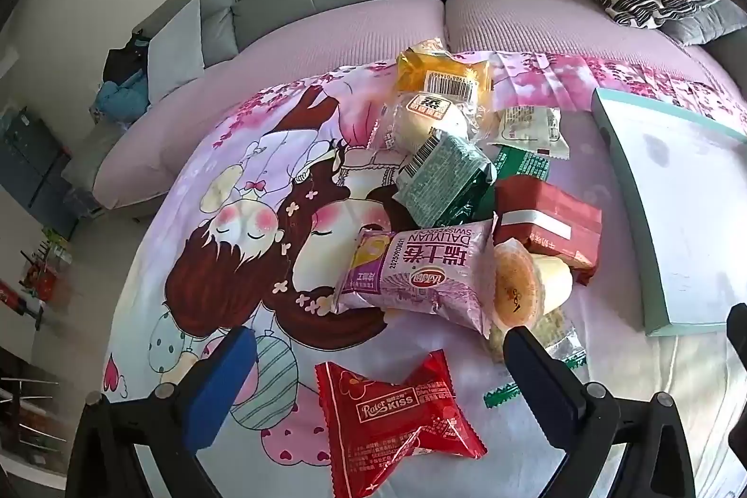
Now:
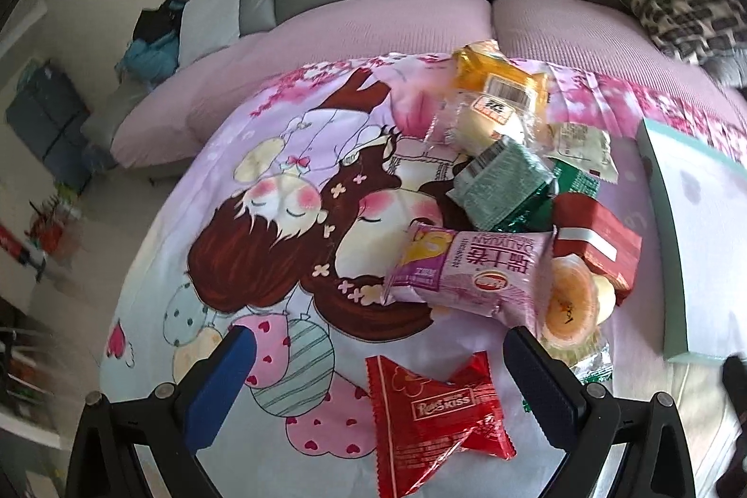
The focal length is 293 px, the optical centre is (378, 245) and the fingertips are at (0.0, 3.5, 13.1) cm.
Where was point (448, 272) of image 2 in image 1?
[386, 273]
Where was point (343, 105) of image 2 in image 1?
[294, 125]
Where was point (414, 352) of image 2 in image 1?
[369, 356]
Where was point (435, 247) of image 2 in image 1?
[376, 251]
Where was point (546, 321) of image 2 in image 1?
[496, 312]
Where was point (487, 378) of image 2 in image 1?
[443, 376]
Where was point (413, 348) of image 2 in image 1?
[368, 352]
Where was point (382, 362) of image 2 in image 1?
[330, 368]
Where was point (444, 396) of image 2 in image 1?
[387, 396]
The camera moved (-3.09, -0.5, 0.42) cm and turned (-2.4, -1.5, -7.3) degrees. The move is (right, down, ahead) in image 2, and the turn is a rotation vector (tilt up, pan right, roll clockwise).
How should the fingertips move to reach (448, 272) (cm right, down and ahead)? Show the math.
In image 1: (386, 273)
Lens distortion: small
Without the rotation = (386, 273) rotated by (2.4, 1.5, 7.3) degrees = (391, 262)
Shift in x = 391 - 448 = -57 px
Pixels from centre = 391 - 378 = 13 px
Depth = (focal length * move right - pixels from centre * move ahead) / shift = (293 * (-3.09) - 13 * 0.42) / (-57) = (-905.37 - 5.46) / (-57) = -910.83 / (-57) = 16.0 cm
Right of the camera = (x - centre x) * depth / focal length = (448 - 378) * 16.0 / 293 = 3.8 cm
Down from the camera = (y - centre y) * depth / focal length = (272 - 245) * 16.0 / 293 = 1.5 cm
Offset = (right, down, depth) - fingertips = (3.8, 1.5, 16.0) - (0.0, 3.5, 13.1) = (3.8, -2.0, 2.9) cm
Would closing now pinch that exact spot? no
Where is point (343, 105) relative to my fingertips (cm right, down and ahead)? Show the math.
In image 1: (294, 125)
Lens distortion: too large to triangulate
Depth: about 30.9 cm
Right of the camera: about -4.1 cm
Down from the camera: about -16.1 cm
Offset = (right, down, depth) - fingertips = (-4.1, -16.1, 30.9) - (0.0, 3.5, 13.1) = (-4.1, -19.6, 17.8) cm
Would closing now pinch that exact spot? no
